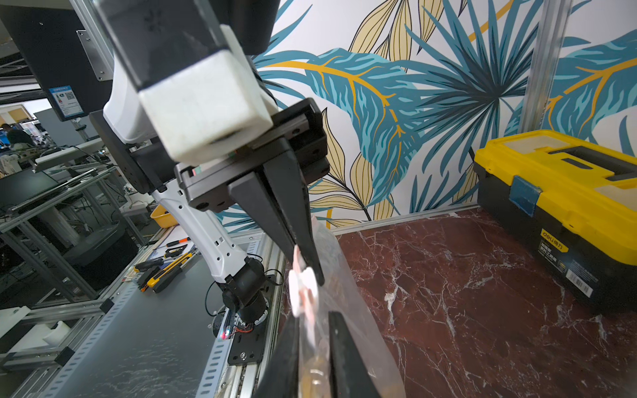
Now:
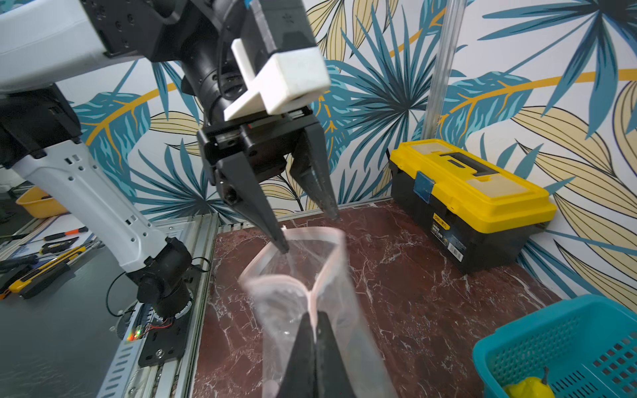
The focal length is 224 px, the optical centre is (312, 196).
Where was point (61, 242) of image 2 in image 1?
[176, 249]
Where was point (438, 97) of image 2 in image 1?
[544, 75]
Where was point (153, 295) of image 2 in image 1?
[232, 306]
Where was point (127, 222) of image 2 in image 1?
[216, 243]
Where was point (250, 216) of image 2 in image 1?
moved
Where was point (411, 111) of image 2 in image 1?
[503, 100]
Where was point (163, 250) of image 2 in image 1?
[240, 270]
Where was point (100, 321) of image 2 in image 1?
[201, 318]
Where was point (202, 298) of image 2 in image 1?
[276, 308]
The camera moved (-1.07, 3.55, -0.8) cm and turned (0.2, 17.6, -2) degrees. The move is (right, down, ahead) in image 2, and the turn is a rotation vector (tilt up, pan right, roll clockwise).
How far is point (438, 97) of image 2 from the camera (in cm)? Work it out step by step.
Match in image 1: (544, 75)
Lens distortion: small, but non-square pixels can throw off triangulation
Depth ≈ 69.4 cm
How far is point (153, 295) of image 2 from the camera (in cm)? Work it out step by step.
Match in image 1: (232, 306)
Lens distortion: small, but non-square pixels can throw off triangulation
Depth ≈ 38.3 cm
